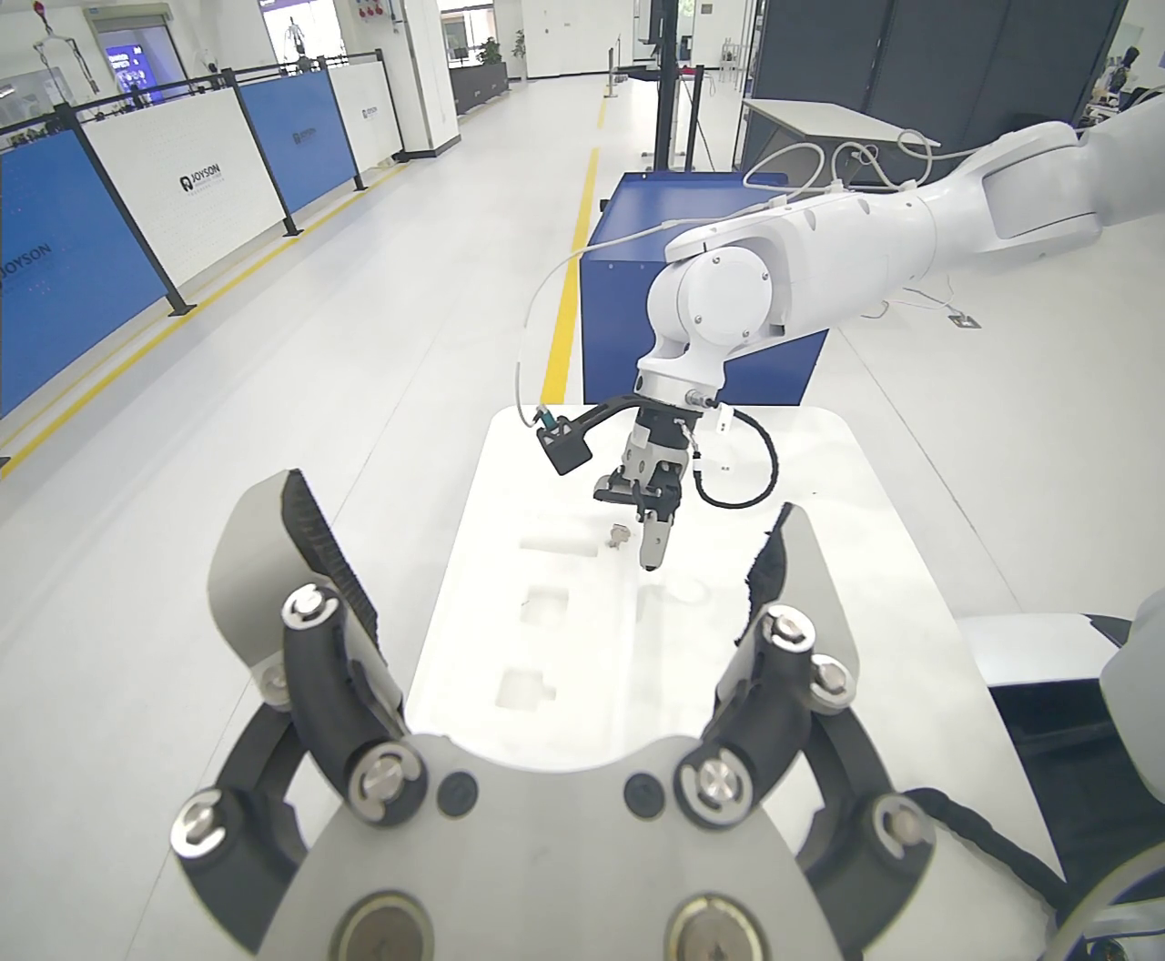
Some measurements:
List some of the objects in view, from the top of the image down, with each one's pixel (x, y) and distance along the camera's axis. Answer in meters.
- white partition panel: [368, 116]; 4.555 m
- blue partition panel: [297, 121]; 3.610 m
- white table: [826, 125]; 1.984 m
- white partition panel: [190, 171]; 2.733 m
- blue partition panel: [615, 281]; 0.708 m
- small metal part: [306, 607]; 0.080 m
- small metal part: [786, 627]; 0.081 m
- white table: [548, 644]; 0.451 m
- small metal part: [833, 687]; 0.077 m
- small metal part: [458, 793]; 0.059 m
- small metal part: [899, 824]; 0.060 m
- small metal part: [197, 830]; 0.059 m
- small metal part: [383, 925]; 0.047 m
- small metal part: [705, 927]; 0.047 m

